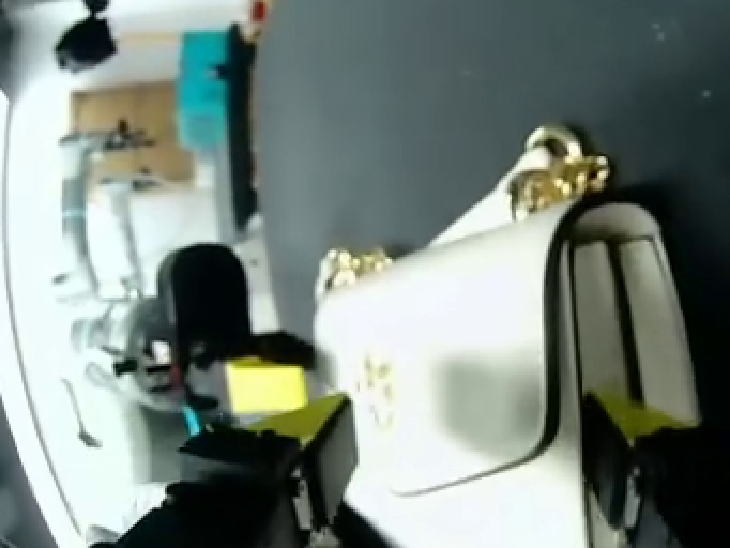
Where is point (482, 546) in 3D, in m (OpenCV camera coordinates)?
(0.030, 0.082, 0.115)

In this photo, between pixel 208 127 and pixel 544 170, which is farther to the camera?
pixel 208 127

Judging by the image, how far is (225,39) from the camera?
132.7cm

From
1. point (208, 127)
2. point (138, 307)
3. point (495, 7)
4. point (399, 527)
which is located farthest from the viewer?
point (208, 127)

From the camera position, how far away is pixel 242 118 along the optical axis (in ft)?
4.432

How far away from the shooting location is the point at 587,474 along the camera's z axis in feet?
0.281

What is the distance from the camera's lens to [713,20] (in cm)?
7.6

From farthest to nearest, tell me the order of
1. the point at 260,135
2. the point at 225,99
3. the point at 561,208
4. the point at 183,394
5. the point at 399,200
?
the point at 225,99 > the point at 260,135 > the point at 183,394 > the point at 399,200 > the point at 561,208

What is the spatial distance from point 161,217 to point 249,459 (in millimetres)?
3018

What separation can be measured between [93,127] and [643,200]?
3.518 m

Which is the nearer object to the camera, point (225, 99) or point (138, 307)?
point (138, 307)

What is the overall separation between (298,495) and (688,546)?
68 millimetres

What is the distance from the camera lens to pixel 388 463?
6.50 inches

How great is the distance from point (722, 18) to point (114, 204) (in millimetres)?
2390

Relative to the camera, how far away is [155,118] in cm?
288.6

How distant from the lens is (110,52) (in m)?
2.354

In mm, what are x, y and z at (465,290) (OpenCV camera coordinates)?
(26, 4, 115)

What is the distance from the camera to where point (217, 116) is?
4.425 feet

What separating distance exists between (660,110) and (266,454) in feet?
0.418

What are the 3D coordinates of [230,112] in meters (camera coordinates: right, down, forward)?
(-0.438, -0.482, 1.314)

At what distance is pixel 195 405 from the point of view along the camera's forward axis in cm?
28.8

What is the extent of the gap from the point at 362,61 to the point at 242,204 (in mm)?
1118

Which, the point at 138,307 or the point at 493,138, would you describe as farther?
the point at 138,307
